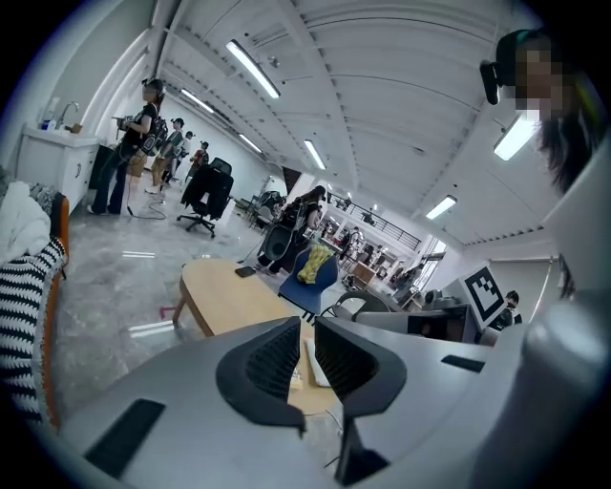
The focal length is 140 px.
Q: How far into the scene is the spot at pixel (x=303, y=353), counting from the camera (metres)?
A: 0.560 metres
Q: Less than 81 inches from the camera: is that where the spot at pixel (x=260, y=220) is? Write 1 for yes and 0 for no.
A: 0
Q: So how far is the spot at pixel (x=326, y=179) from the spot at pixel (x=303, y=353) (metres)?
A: 4.608 metres
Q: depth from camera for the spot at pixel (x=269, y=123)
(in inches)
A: 121.5 inches
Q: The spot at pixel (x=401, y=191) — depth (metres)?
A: 2.942 metres
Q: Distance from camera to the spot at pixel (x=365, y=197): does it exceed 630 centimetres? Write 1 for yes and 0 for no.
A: 0
